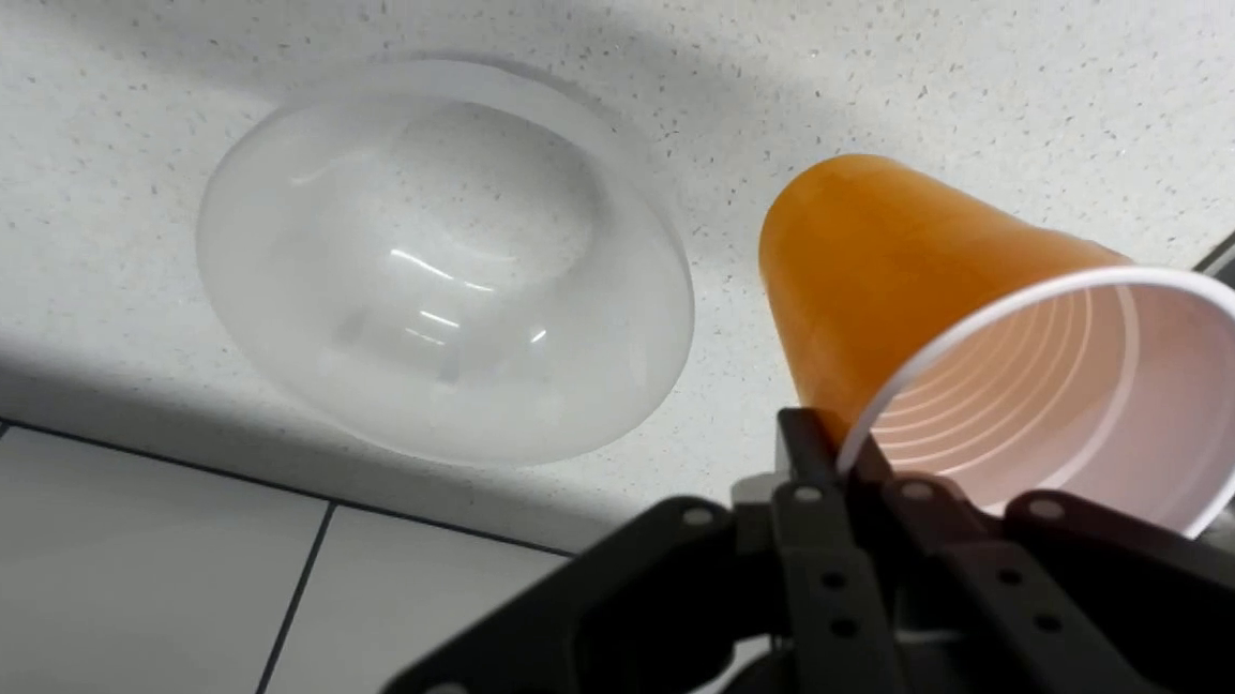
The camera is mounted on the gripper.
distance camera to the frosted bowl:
41.3 cm.
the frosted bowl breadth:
19.5 cm.
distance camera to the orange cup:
16.5 cm.
